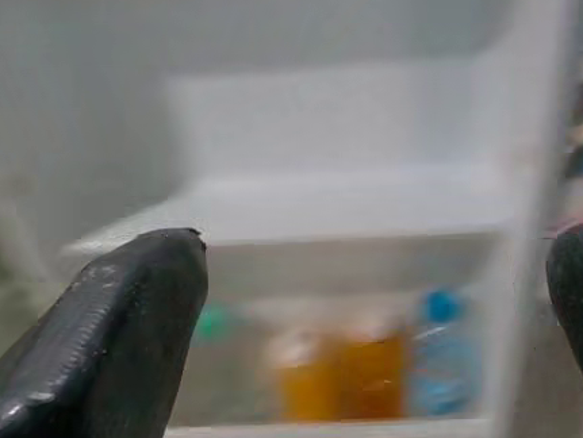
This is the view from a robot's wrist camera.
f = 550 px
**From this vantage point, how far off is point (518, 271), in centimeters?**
37.1 centimeters

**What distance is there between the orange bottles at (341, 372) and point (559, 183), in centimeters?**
26.9 centimeters

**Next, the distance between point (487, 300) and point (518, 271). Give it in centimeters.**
6.7 centimeters

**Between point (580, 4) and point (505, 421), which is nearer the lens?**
point (580, 4)

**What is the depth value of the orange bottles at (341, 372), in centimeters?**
49.9 centimeters

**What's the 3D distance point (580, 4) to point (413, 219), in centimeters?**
16.4 centimeters

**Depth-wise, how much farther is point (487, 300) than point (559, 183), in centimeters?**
11.1 centimeters

